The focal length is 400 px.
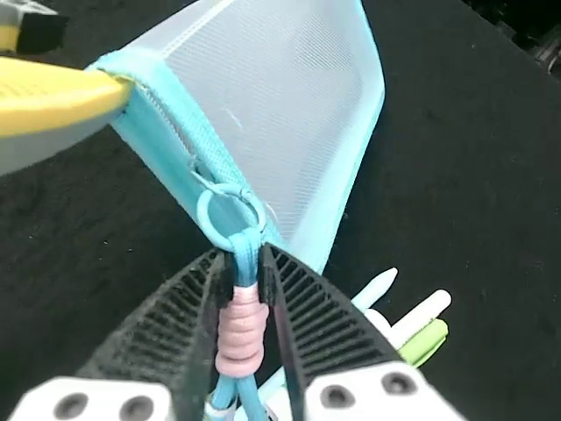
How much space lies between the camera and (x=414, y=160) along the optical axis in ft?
0.988

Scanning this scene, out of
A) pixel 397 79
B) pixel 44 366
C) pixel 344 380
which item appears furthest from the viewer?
pixel 397 79

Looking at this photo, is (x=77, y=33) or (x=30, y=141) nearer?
(x=30, y=141)

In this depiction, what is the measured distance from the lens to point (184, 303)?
100 millimetres

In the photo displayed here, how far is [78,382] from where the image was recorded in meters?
0.074

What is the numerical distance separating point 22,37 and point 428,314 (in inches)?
10.16

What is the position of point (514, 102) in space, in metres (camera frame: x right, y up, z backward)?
(0.207, 0.091, -0.343)

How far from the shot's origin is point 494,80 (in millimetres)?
348

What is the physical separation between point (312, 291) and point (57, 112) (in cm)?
8.2

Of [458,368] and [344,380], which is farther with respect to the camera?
[458,368]

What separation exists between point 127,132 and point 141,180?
0.121m

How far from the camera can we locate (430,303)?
264 mm

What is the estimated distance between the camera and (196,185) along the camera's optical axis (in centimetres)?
14.5

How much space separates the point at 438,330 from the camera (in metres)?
0.254

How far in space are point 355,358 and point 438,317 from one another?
201 millimetres

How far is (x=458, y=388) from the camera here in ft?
0.816

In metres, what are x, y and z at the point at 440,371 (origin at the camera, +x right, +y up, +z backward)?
(0.104, -0.103, -0.250)

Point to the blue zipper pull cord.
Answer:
(238, 324)
